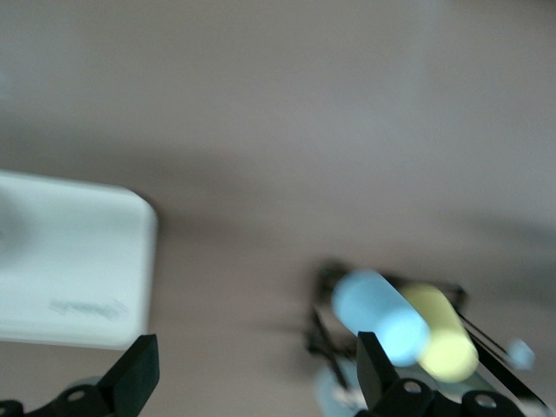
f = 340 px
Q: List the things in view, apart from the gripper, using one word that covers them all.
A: Kitchenware
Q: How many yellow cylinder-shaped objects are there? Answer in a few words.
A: Just one
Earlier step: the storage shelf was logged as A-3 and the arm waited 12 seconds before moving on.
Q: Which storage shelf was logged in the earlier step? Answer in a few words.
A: Shelf A-3
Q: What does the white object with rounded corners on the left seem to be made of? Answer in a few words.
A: Smooth white plastic
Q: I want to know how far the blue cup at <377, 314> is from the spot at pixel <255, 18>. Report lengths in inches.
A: Around 14.8 in
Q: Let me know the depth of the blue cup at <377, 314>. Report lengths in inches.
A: Around 14.1 in
